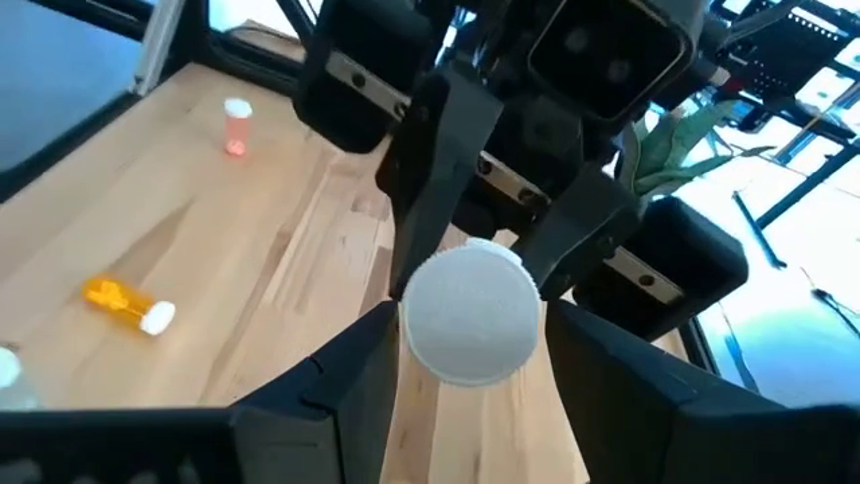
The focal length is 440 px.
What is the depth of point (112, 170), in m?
0.429
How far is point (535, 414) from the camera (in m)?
0.414
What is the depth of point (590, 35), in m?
0.151
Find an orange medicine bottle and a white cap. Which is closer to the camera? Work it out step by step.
Orange medicine bottle: pixel (151, 313), depth: about 33.1 cm
White cap: pixel (470, 304), depth: about 9.0 cm
Depths: 9.0 < 33.1
Answer: white cap
